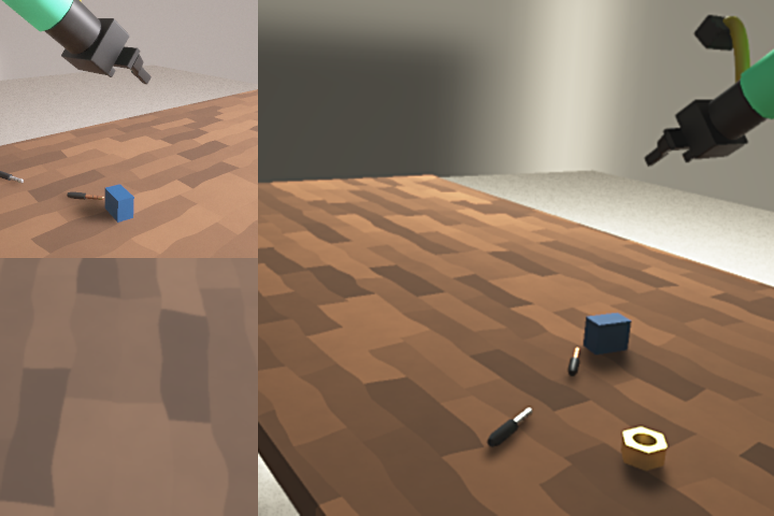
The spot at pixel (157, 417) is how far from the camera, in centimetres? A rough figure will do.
44 centimetres
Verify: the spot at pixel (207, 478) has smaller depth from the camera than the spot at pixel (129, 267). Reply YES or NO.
YES
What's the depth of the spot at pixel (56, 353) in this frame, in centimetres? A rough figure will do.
48 centimetres
